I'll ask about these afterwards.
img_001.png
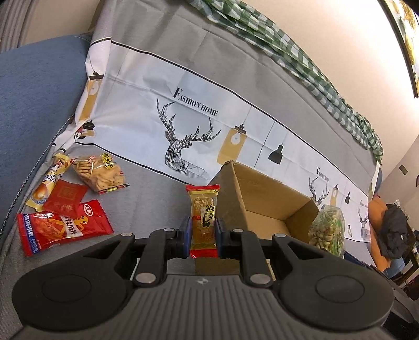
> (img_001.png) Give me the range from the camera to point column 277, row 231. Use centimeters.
44.8
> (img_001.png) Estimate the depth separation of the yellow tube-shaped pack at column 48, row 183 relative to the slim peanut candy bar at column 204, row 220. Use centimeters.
7.6
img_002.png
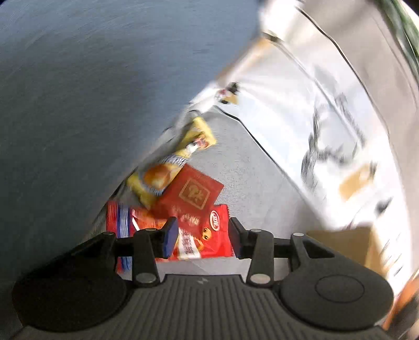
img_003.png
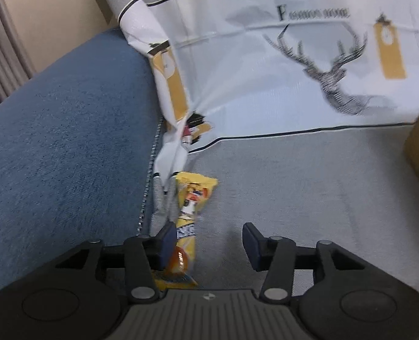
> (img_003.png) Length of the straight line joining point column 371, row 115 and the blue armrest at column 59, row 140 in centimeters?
35.3
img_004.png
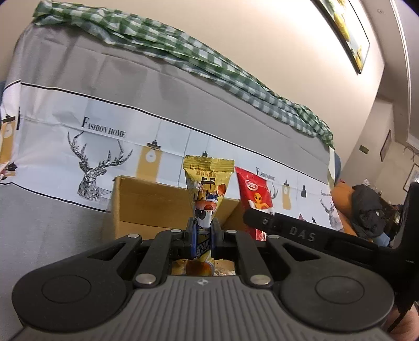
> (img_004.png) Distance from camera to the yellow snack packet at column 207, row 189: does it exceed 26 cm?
no
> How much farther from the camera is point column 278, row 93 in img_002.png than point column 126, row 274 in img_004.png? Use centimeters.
27.5
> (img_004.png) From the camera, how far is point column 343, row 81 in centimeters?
107.2
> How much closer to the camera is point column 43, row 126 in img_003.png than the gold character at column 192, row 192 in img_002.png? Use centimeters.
9.1
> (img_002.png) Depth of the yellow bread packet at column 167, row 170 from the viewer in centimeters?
19.1
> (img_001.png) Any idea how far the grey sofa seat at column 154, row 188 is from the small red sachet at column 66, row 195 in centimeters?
17.6
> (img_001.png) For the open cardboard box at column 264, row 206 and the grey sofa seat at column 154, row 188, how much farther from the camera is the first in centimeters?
6.5
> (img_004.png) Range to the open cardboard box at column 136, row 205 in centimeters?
34.0
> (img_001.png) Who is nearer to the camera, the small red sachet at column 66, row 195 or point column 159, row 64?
small red sachet at column 66, row 195
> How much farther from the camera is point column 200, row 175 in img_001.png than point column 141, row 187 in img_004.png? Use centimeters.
16.5
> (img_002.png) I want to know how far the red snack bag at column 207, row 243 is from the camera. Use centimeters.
20.2
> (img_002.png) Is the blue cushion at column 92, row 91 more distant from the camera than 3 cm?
yes
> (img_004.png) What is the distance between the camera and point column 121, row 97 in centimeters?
45.9
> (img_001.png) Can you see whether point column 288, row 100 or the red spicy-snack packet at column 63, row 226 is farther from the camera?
point column 288, row 100
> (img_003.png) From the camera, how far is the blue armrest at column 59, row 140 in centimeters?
11.7
